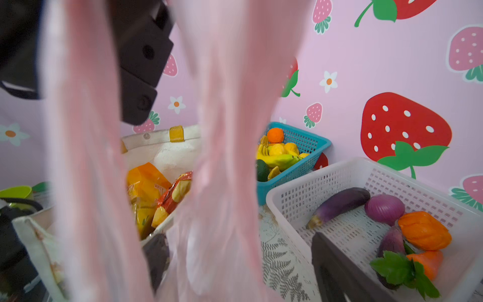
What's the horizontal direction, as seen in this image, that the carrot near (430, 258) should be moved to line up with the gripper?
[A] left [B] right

[A]

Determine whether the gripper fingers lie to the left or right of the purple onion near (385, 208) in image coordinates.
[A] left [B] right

[A]

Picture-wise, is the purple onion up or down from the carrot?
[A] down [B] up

[B]

